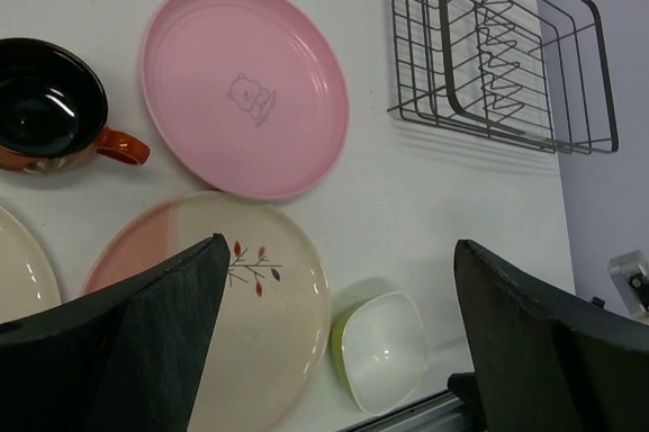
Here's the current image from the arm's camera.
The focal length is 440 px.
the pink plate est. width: 19.9 cm.
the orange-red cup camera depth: 28.6 cm.
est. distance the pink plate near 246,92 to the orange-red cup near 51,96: 15.8 cm.
